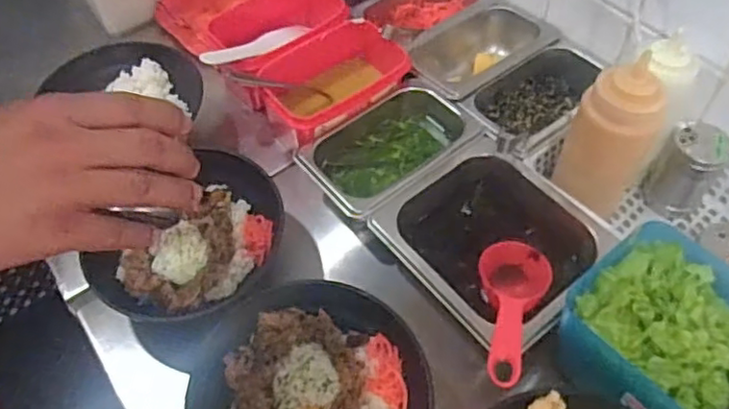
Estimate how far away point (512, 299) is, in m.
0.523
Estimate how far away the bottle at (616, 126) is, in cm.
59.2
